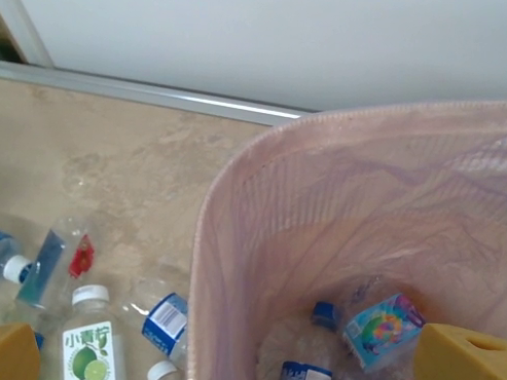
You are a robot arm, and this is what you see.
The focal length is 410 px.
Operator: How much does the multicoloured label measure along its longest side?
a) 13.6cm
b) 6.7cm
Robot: b
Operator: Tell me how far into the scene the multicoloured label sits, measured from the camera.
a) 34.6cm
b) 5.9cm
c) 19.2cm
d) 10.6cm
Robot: a
